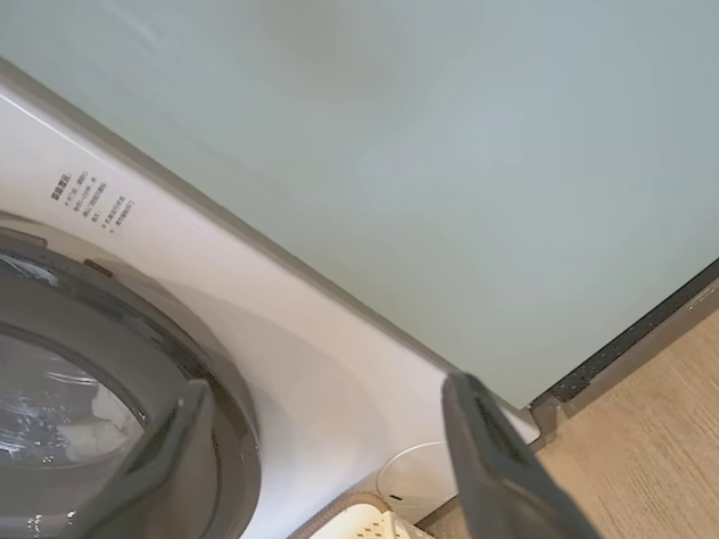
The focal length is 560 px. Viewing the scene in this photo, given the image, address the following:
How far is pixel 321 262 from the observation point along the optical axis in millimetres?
420

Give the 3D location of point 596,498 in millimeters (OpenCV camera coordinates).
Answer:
(231, 225, 542)

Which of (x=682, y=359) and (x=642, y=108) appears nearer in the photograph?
(x=642, y=108)

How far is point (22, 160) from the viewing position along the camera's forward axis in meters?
0.337

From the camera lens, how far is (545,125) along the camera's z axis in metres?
0.399

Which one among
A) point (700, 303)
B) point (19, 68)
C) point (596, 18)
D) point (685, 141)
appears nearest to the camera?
point (19, 68)

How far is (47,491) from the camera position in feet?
1.696

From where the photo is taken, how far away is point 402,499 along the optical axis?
602 mm

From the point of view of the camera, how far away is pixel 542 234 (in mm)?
447

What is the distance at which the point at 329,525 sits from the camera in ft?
1.910

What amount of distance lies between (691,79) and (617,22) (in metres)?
0.076

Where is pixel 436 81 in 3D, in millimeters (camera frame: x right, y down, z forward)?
(47, -117, 368)

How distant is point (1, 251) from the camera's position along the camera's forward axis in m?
0.330

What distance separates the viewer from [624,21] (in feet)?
1.224

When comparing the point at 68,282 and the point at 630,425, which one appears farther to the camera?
the point at 630,425

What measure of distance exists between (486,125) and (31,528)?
1.875 ft

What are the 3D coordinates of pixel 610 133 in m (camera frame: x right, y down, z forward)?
(0.175, -0.094, 0.413)

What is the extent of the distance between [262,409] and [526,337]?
0.243m

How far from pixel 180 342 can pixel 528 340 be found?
0.300 meters

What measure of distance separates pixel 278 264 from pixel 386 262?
82mm

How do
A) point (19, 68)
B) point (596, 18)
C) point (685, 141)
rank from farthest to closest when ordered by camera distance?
point (685, 141)
point (596, 18)
point (19, 68)

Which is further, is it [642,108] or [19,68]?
[642,108]

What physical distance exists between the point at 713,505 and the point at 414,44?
442 millimetres
